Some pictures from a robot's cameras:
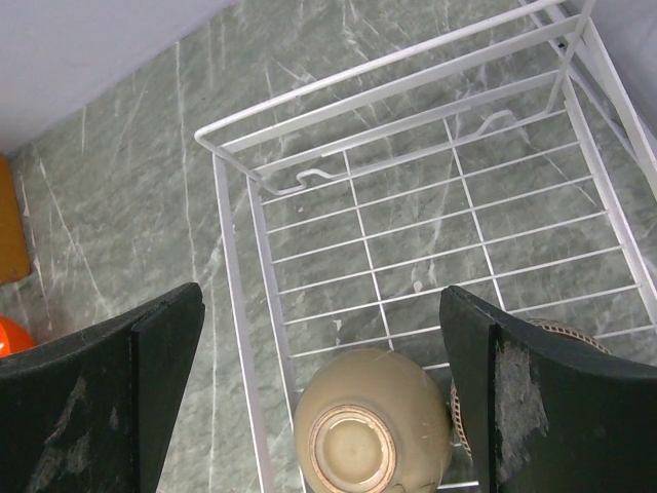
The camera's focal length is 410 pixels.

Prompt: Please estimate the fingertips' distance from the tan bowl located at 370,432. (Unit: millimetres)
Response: 130

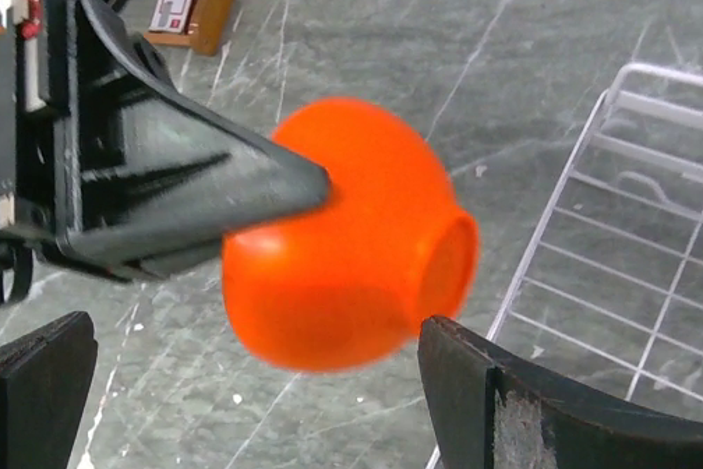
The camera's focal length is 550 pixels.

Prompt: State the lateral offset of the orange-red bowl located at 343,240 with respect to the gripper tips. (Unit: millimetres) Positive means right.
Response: 24

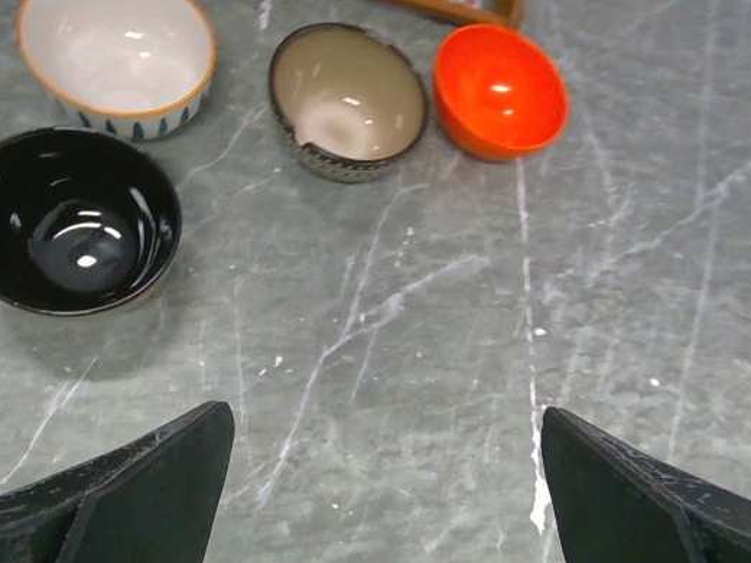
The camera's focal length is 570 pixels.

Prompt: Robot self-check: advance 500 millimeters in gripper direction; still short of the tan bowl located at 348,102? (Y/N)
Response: N

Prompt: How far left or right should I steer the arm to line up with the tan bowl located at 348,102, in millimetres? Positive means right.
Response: -36

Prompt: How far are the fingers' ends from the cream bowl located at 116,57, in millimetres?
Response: 369

